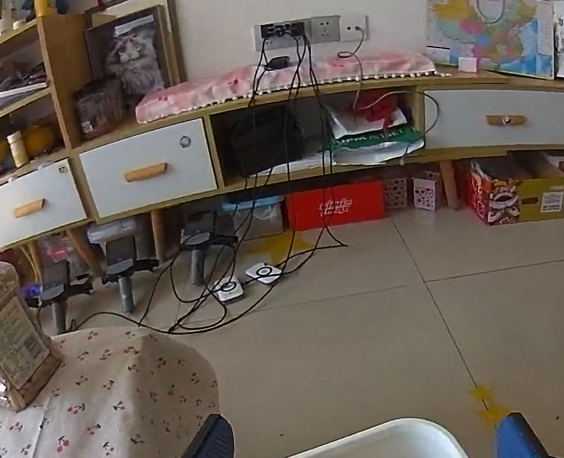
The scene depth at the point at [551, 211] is 107.7 cm.
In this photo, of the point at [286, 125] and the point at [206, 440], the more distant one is the point at [286, 125].
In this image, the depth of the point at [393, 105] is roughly 113.1 cm.
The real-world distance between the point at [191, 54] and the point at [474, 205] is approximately 98.0 cm.
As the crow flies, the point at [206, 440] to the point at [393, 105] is 115.1 cm.
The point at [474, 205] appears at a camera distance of 117.2 cm.
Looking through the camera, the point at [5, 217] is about 114.0 cm away.
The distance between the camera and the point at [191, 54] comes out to 126.5 cm.
